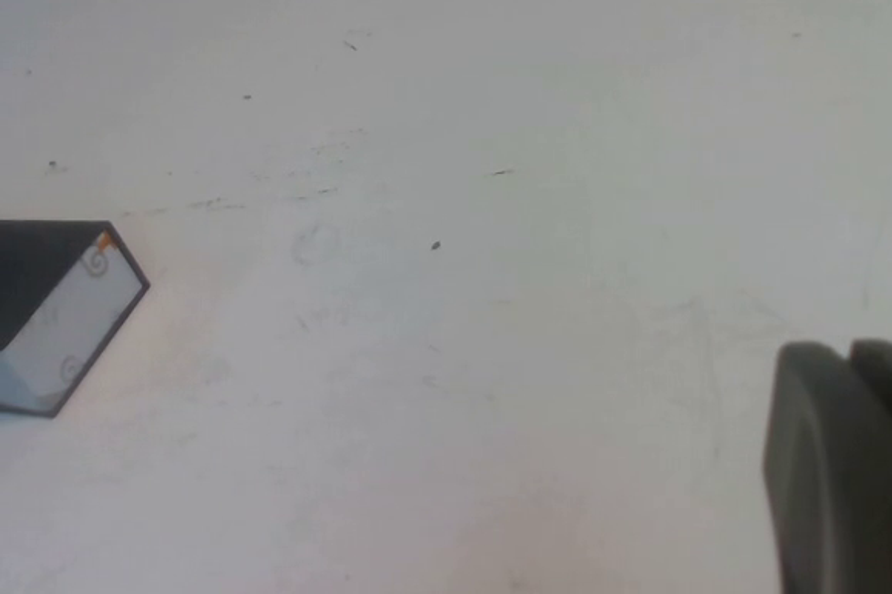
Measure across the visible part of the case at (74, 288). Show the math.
Actual span ≈ 6.4 cm
Opposite edges: (74, 222), (74, 388)
Apparent span = 388 − 222 = 166 px
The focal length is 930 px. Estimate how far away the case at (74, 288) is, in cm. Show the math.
Depth = focal length × actual span ÷ apparent span = 930 × 6.4 ÷ 166 = 35.9 cm
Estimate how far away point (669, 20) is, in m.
0.45
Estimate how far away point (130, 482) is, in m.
0.31
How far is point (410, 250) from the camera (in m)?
0.37
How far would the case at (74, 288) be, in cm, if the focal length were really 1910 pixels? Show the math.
Depth = focal length × actual span ÷ apparent span = 1910 × 6.4 ÷ 166 = 73.6 cm
